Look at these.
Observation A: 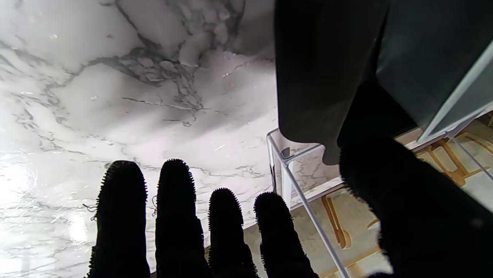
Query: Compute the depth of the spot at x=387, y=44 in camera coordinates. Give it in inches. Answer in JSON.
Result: {"answer_in": 6.4}
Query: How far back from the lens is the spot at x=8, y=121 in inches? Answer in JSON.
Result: {"answer_in": 4.7}
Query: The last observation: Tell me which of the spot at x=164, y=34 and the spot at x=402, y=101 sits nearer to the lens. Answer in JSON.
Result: {"answer": "spot at x=164, y=34"}
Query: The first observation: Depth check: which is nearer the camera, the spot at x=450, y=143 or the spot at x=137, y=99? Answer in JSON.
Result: {"answer": "spot at x=137, y=99"}
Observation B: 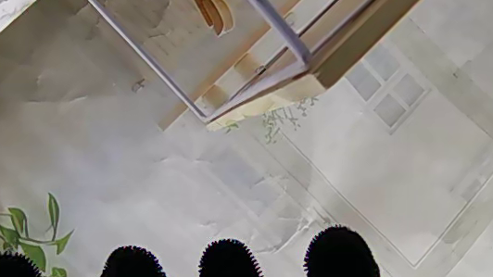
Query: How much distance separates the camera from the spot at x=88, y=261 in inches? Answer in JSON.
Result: {"answer_in": 24.2}
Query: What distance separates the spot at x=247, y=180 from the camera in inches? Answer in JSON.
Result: {"answer_in": 25.5}
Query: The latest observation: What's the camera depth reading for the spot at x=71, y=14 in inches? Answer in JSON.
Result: {"answer_in": 25.4}
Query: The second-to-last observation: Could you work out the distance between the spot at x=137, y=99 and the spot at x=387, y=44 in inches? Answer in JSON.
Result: {"answer_in": 6.3}
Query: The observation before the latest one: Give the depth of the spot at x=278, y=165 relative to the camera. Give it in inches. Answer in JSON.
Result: {"answer_in": 12.1}
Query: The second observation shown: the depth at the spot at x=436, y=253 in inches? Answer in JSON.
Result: {"answer_in": 26.6}
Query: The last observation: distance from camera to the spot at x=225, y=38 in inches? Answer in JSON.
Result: {"answer_in": 26.3}
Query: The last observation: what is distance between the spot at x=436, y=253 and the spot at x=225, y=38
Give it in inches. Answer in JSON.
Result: {"answer_in": 15.9}
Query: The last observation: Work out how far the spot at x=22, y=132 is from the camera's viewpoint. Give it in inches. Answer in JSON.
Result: {"answer_in": 24.5}
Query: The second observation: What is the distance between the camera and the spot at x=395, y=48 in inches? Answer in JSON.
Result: {"answer_in": 28.7}
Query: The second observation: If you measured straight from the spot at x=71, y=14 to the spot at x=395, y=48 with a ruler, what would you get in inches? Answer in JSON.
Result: {"answer_in": 17.3}
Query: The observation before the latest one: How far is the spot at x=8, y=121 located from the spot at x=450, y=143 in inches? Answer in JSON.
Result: {"answer_in": 39.5}
